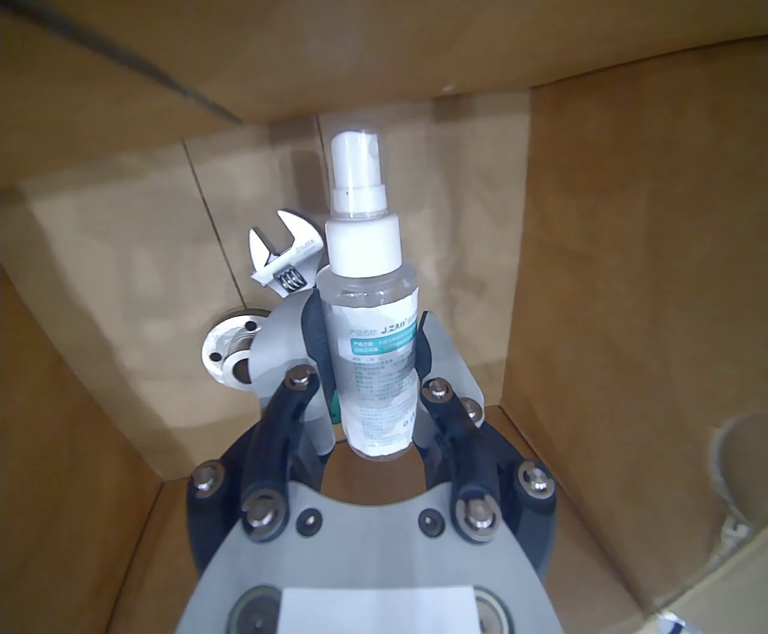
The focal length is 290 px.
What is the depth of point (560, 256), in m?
0.153
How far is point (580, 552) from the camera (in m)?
0.157
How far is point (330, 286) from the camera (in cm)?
10.6
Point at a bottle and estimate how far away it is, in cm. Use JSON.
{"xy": [369, 291], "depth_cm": 10.2}
